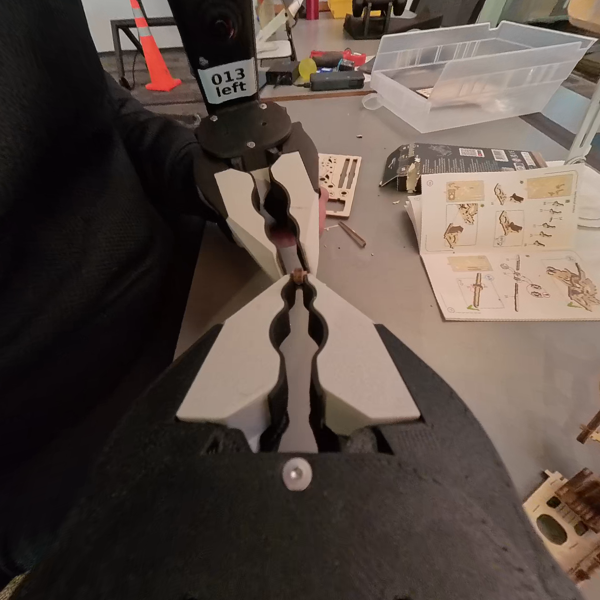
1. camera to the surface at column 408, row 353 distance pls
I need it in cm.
8.3 cm from the camera.
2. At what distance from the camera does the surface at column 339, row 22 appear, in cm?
It's roughly 111.7 cm from the lens.
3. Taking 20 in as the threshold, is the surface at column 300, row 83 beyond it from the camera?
Yes
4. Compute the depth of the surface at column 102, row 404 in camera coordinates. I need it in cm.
Estimated at 20.7 cm.
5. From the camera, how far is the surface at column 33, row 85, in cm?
Depth: 15.3 cm.
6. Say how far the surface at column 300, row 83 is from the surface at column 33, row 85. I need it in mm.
approx 667 mm
